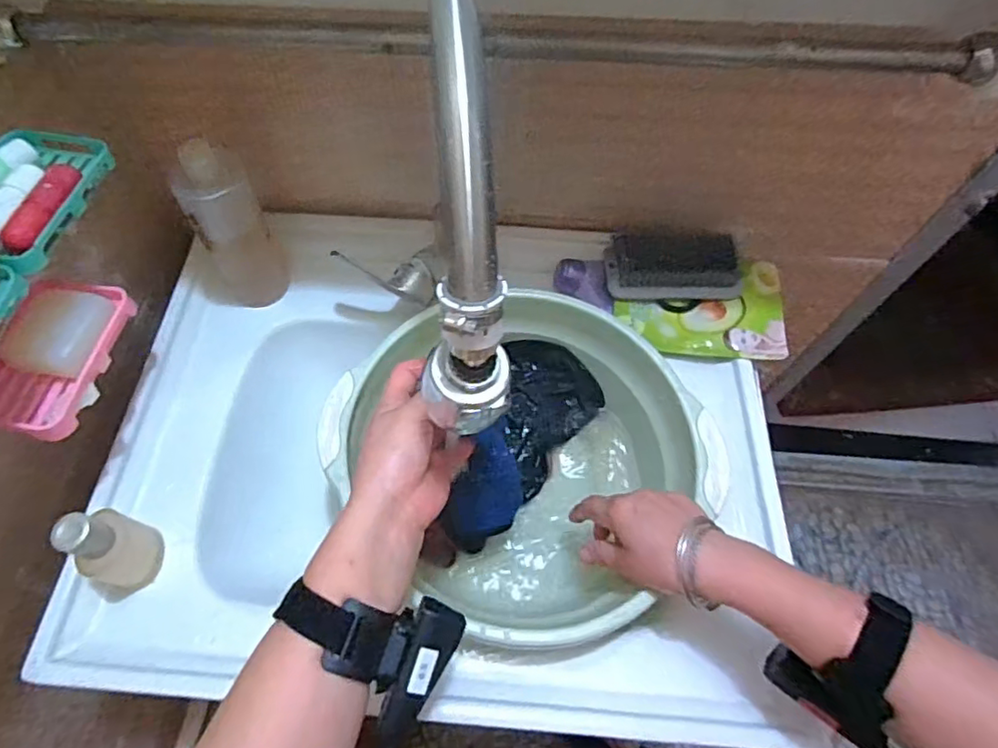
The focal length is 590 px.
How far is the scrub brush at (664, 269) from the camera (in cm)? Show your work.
Edges: (603, 265), (740, 265)
Real size across the line of sight ≈ 14.3 cm
Size in pixels = 740 − 603 = 137 px
Distance from the camera = focal length × real size / size in pixels = 590 × 14.3 / 137 = 61.6 cm
